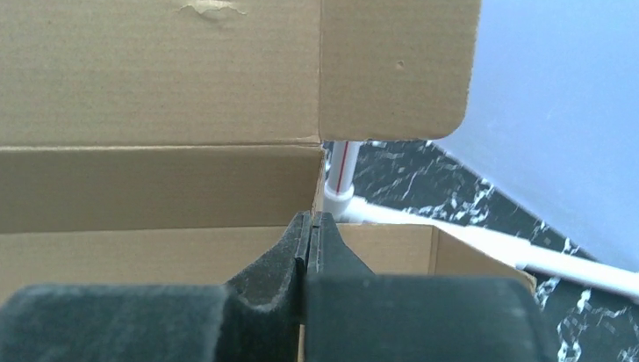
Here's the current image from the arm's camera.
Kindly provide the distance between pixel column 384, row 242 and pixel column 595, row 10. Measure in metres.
0.355 m
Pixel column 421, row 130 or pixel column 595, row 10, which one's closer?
Looks like pixel column 421, row 130.
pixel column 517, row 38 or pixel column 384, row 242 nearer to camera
Pixel column 384, row 242 is closest.
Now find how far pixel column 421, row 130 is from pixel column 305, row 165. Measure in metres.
Around 0.052 m, point to point.
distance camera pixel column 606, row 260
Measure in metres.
It's 0.446 m away.
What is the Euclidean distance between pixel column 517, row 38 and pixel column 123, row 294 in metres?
Close to 0.504 m.
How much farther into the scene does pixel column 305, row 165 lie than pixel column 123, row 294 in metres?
0.133 m more distance.
